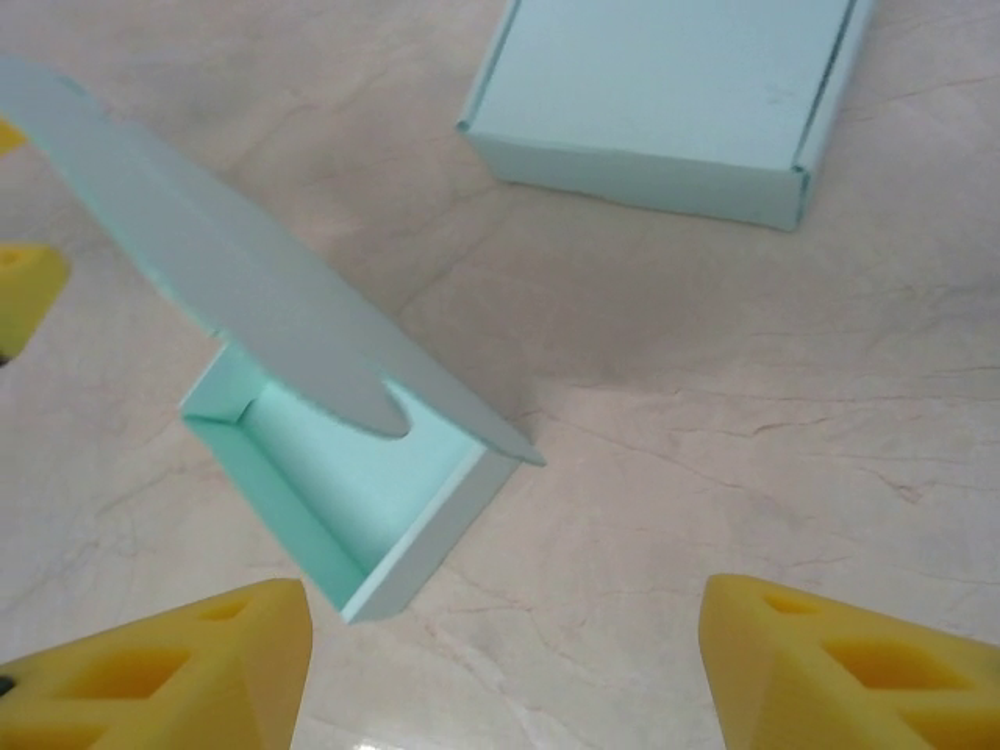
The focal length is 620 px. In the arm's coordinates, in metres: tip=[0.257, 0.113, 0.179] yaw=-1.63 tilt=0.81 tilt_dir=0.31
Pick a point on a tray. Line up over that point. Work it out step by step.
Tray: pixel (352, 485)
Spot straight below the gripper: (653, 574)
Error right in the picture ≈ -0.146 m
Error up in the picture ≈ 0.041 m
Picture right, in the arm's axes = (cos(yaw), sin(yaw)) = (cos(-1.63), sin(-1.63)) = (-0.059, -0.998)
Picture up, in the arm's axes = (-sin(yaw), cos(yaw)) = (0.998, -0.059)
Move = error right × picture right + error up × picture up = -0.146 × (-0.059, -0.998) + 0.041 × (0.998, -0.059) = (0.050, 0.143) m
Goal = tip + move = (0.257, 0.113) + (0.050, 0.143) = (0.307, 0.256) m
Distance to move = √(0.050² + 0.143²) = 0.151 m
Lined up already (within 0.02 m)? 0.151 ≥ 0.02, so no
